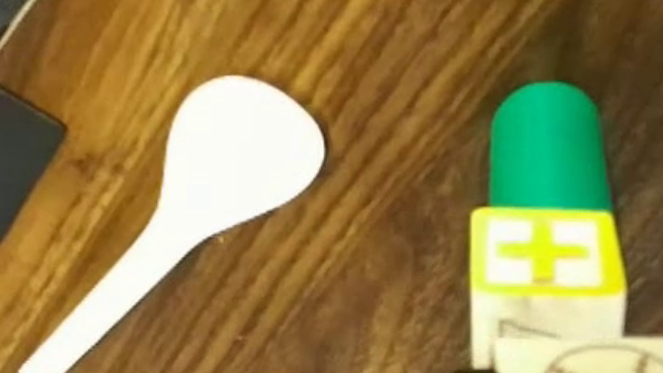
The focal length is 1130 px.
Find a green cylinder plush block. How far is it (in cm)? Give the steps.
Position in the image: (551, 176)
Opposite edges: (492, 144), (602, 147)
Size in pixels = √((602 − 492)² + (147 − 144)²) = 110 px
Real size ≈ 2.6 cm
Depth = focal length × real size ÷ size in pixels = 1130 × 2.6 ÷ 110 = 26.7 cm
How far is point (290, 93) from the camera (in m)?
0.291
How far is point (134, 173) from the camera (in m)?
0.311
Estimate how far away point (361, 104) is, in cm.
29.1
